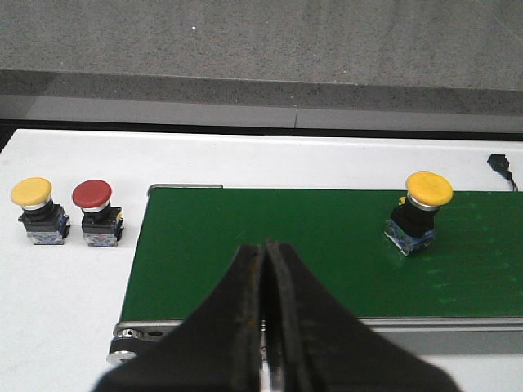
> For an arm entering from the right edge of the camera's view, which of the red button at pixel 91,193 or the yellow button at pixel 427,187 is first in line?
the yellow button
> Does the green conveyor belt at pixel 467,275 come after or before the image centre in a left-to-right scan?
after
> After spinning the image a half circle, would the green conveyor belt at pixel 467,275 lie left or right of centre?
left
> To touch the red button at pixel 91,193 and then the yellow button at pixel 427,187, should the gripper travel to the right or left?
right
> If this photo were turned upside down, which would then appear lower in it: the green conveyor belt at pixel 467,275 or the yellow button at pixel 427,187?
the yellow button
> If the picture were flipped upside down, would the green conveyor belt at pixel 467,275 be above the yellow button at pixel 427,187?
yes
